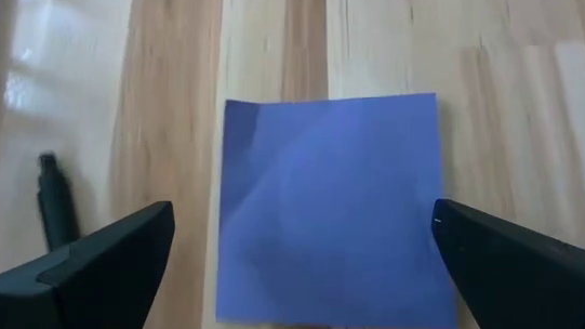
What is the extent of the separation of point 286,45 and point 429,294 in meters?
0.101

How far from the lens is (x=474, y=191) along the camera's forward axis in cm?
11.5

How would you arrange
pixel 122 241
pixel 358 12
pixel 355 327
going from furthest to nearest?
pixel 358 12, pixel 355 327, pixel 122 241

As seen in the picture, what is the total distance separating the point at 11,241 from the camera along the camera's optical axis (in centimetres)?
13.4

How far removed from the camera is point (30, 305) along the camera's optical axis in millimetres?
50

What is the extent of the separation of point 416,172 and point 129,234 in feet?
0.287

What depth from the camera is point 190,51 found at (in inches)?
5.64

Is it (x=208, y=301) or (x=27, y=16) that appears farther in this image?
(x=27, y=16)

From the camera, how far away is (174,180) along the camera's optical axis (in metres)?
0.131

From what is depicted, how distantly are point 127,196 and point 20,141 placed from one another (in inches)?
2.37

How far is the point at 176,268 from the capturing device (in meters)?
0.123

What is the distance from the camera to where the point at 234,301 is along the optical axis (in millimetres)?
116

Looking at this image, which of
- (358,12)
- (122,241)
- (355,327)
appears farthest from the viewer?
(358,12)

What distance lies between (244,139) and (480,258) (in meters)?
0.082

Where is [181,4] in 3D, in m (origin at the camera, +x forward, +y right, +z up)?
(0.150, -0.049, 0.070)

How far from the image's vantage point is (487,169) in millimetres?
116

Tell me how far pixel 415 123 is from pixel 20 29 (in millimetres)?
185

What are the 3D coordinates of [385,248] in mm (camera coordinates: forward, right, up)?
(113, 29, -26)

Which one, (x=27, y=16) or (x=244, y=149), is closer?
(x=244, y=149)

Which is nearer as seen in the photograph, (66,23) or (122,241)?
(122,241)

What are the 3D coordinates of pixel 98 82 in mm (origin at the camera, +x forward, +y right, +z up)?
(147, -84, 35)

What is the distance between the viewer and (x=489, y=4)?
0.129m

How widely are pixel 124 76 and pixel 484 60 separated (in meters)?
0.141
